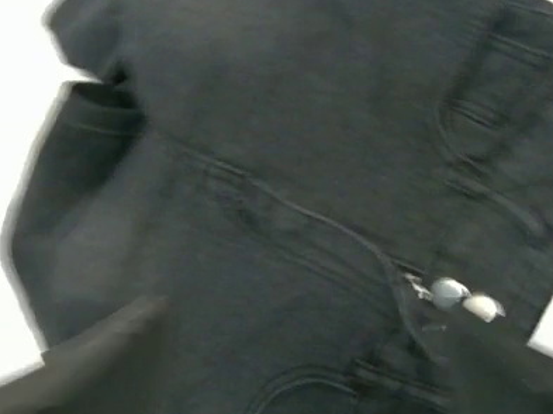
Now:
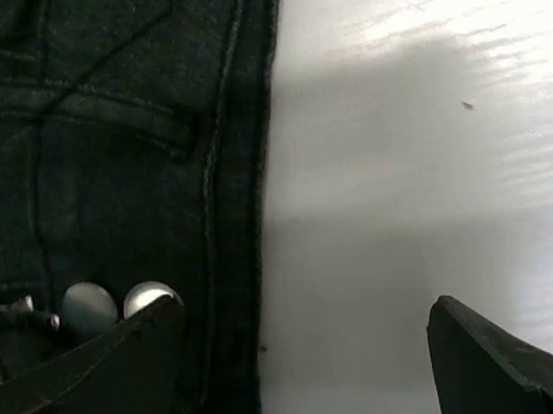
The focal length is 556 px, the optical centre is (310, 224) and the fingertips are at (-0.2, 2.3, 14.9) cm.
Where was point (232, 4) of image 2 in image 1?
out of view
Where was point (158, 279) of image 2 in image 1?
[489, 294]
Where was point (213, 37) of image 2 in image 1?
out of view
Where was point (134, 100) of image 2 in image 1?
[527, 209]
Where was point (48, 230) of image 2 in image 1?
[445, 248]
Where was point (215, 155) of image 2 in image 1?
[551, 252]
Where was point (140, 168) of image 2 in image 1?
[511, 240]
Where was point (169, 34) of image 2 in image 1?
out of view
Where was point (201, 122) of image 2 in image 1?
[552, 234]
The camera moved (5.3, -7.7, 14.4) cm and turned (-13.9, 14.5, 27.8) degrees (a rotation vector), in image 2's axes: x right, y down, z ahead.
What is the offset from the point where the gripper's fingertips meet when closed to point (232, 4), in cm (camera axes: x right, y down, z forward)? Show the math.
In image 1: out of view, so can't triangulate
Estimated depth ≈ 13.9 cm
Right of the camera = (x − centre x) × depth ÷ focal length = (232 − 310) × 13.9 ÷ 556 = -2.0 cm
Down from the camera = (y − centre y) × depth ÷ focal length = (4 − 224) × 13.9 ÷ 556 = -5.5 cm
Offset = (right, down, depth) − fingertips = (-2.0, -5.5, 13.9) − (-0.2, 2.3, 14.9) = (-1.8, -7.8, -1.0) cm
If I closed now, would that point be between the fingertips? no
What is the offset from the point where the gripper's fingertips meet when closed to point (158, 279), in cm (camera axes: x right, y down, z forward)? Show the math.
In image 1: (489, 294)
Lens distortion: small
Without the rotation = (489, 294) rotated by (13.9, -14.5, -27.8) degrees = (328, 107)
Parallax in y = 107 − 279 = -172 px
Pixels from centre = 107 − 224 = -117 px
Depth = (focal length × move down − pixels from centre × move ahead) ÷ parallax = (556 × (-7.7) − (-117) × 14.4) ÷ (-172) = (-4281.2 − (-1684.8)) ÷ (-172) = -2596.4 ÷ (-172) = 15.1 cm
Right of the camera = (x − centre x) × depth ÷ focal length = (158 − 310) × 15.1 ÷ 556 = -4.1 cm
Down from the camera = (y − centre y) × depth ÷ focal length = (279 − 224) × 15.1 ÷ 556 = 1.5 cm
Offset = (right, down, depth) − fingertips = (-4.1, 1.5, 15.1) − (-0.2, 2.3, 14.9) = (-3.9, -0.8, 0.2) cm
If I closed now, would that point be between the fingertips? maybe
